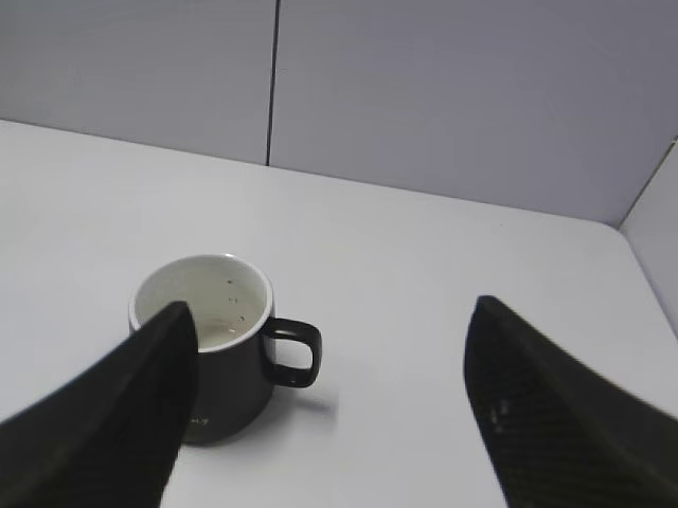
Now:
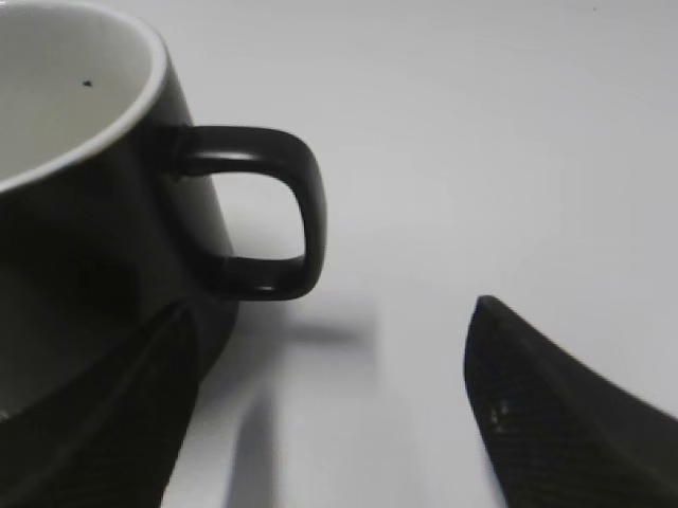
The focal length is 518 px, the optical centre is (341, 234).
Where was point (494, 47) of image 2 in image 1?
[430, 246]
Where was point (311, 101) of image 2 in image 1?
[321, 271]
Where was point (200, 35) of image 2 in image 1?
[263, 217]
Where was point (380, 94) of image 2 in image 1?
[360, 271]
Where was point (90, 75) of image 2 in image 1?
[231, 280]
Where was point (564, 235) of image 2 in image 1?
[437, 370]
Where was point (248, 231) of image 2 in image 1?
[280, 346]
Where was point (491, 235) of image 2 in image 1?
[401, 365]
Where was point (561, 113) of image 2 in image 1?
[457, 297]
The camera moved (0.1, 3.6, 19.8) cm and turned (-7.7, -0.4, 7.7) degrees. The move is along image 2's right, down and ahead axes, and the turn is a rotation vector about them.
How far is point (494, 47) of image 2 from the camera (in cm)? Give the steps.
In image 1: (430, 246)
Lens distortion: small
With the camera's turn undone = (430, 246) rotated by (7.7, 0.4, -7.7) degrees = (431, 164)
Shift in y = 164 - 47 = 117 px
Pixels from centre = 164 - 234 = -70 px
Depth = (focal length · move down - pixels from centre · move ahead) / shift = (518 · 3.6 - (-70) · 19.8) / 117 = (1864.8 - (-1386)) / 117 = 3250.8 / 117 = 27.8 cm
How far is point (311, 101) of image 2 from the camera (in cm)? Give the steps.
In image 1: (321, 271)
Lens distortion: small
With the camera's turn undone = (321, 271) rotated by (7.7, 0.4, -7.7) degrees = (325, 204)
Shift in y = 204 - 101 = 103 px
Pixels from centre = 204 - 234 = -30 px
Depth = (focal length · move down - pixels from centre · move ahead) / shift = (518 · 3.6 - (-30) · 19.8) / 103 = (1864.8 - (-594)) / 103 = 2458.8 / 103 = 23.9 cm
